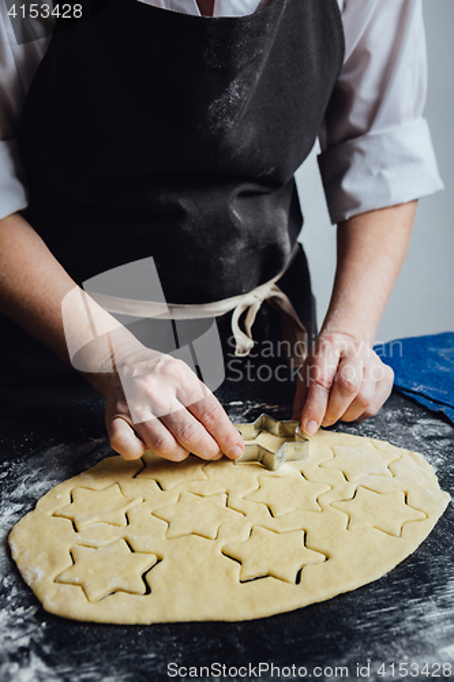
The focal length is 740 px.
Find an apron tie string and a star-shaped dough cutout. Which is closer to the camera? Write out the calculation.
Apron tie string: pixel (224, 307), depth ≈ 85.3 cm
Star-shaped dough cutout: pixel (271, 554), depth ≈ 61.0 cm
Comparison: 61.0 < 85.3
Answer: star-shaped dough cutout
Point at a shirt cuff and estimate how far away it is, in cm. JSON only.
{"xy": [379, 171], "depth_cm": 89.7}
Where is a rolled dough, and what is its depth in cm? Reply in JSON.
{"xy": [227, 534], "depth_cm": 63.3}
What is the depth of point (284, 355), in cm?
97.0
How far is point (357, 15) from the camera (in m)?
0.826
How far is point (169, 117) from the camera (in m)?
0.748
